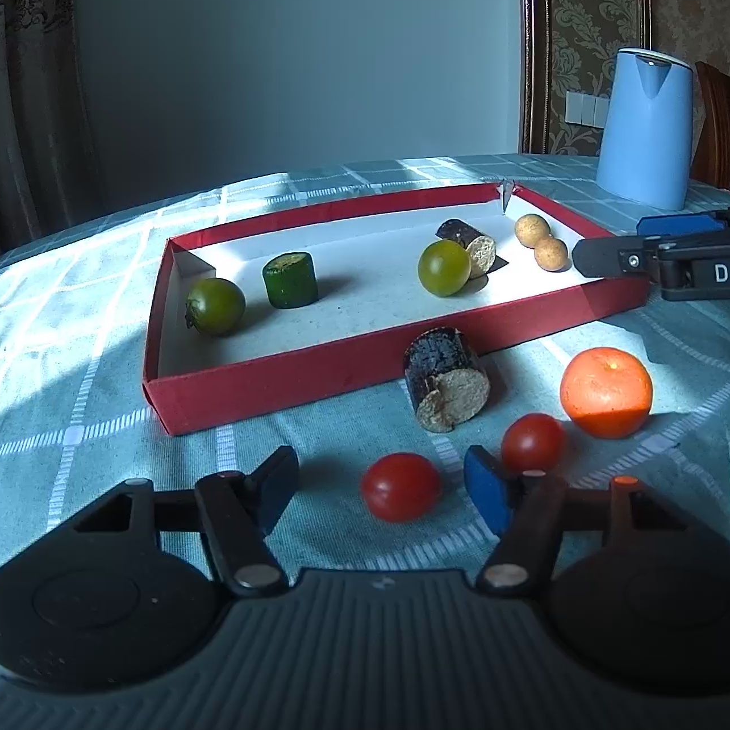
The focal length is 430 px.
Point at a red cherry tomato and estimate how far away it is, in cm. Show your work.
Position in the image: (400, 486)
Edge pixels: (363, 500), (440, 474)
Apparent size = √((440 - 363)² + (500 - 474)²) = 81 px
Actual size ≈ 2.9 cm
Distance from the camera = focal length · actual size / apparent size = 430 · 2.9 / 81 = 15.4 cm
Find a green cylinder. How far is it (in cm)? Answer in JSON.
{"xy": [290, 280], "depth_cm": 25.1}
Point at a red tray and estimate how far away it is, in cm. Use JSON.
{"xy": [308, 364], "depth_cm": 18.2}
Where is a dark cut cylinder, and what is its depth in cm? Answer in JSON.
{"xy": [446, 384], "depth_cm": 17.0}
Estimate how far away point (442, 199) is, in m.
0.372
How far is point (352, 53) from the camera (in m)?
0.907
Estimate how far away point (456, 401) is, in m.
0.176
